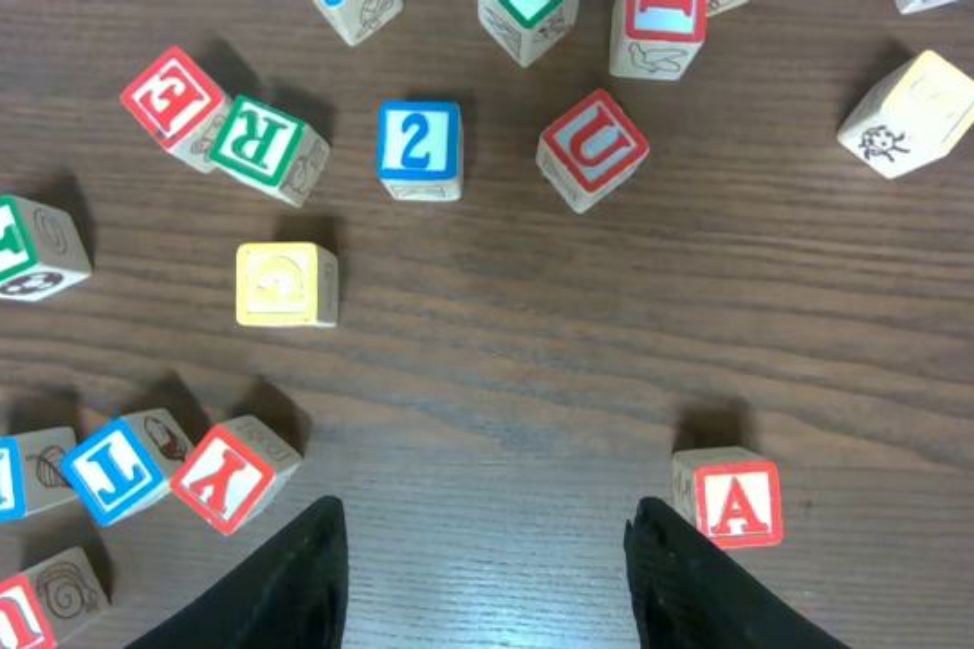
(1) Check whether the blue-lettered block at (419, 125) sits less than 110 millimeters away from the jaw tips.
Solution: nope
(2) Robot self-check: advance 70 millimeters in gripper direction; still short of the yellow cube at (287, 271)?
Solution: yep
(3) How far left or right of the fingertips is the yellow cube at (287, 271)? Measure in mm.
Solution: 71 to the left
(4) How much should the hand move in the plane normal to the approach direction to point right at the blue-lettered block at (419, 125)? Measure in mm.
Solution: 23 to the left; 43 up
